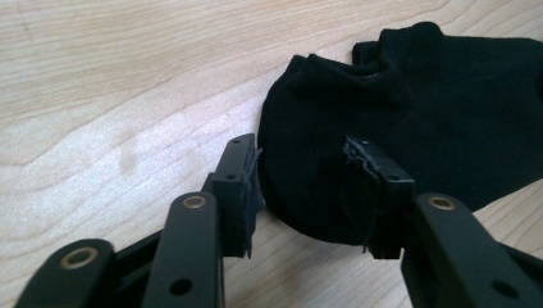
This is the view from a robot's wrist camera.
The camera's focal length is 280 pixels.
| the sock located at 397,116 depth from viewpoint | 113 millimetres. |
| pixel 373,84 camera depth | 106 millimetres. |
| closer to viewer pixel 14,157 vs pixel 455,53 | Pixel 14,157. |
